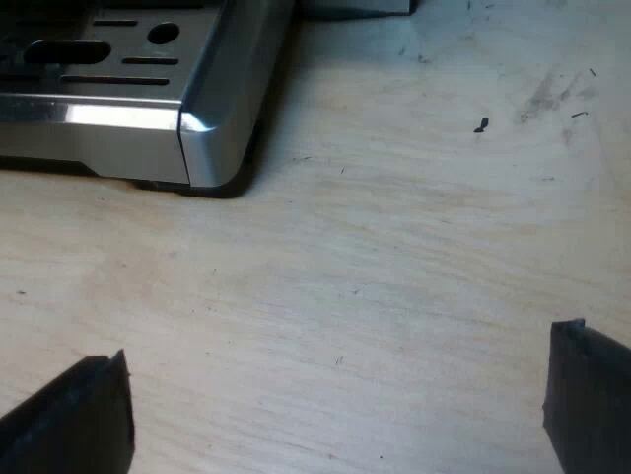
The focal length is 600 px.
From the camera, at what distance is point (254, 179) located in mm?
358

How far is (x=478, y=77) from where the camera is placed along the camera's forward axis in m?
0.379

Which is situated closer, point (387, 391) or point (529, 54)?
point (387, 391)

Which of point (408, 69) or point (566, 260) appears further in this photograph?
point (408, 69)

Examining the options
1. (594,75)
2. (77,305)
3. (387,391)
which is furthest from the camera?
(594,75)

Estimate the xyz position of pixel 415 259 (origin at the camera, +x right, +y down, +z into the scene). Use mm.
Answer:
(48, 6, 315)

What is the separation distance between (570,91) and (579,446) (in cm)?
31.4

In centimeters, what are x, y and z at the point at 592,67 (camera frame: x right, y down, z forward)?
(16.4, -11.0, 37.2)

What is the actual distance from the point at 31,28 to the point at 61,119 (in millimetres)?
89

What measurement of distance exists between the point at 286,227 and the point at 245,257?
2.8 centimetres

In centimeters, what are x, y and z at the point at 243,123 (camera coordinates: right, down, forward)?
(-4.5, -6.9, 33.7)

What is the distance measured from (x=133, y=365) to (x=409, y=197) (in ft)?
0.562

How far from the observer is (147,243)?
0.342 meters

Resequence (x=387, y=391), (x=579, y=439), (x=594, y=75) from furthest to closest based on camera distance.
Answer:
1. (x=594, y=75)
2. (x=387, y=391)
3. (x=579, y=439)

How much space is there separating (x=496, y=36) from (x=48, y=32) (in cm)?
28.2

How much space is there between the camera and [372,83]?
1.276 ft

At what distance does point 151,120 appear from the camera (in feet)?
1.036

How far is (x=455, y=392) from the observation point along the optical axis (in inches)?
10.84

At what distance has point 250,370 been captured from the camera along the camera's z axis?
29.3 centimetres

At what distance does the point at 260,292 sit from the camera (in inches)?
12.44

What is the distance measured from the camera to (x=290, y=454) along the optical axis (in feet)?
0.885

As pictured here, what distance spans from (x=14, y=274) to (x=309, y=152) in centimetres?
18.2
